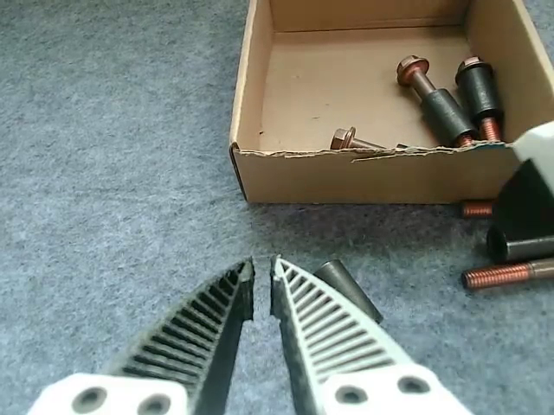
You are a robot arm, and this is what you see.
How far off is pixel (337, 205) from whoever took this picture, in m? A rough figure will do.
0.22 meters.
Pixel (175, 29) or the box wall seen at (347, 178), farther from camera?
Pixel (175, 29).
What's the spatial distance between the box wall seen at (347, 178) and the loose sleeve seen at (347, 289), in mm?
53 millimeters.
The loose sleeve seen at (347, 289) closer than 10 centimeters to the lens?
No.
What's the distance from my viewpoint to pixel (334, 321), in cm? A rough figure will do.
10 centimeters.
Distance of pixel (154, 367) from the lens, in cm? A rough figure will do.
9 centimeters.
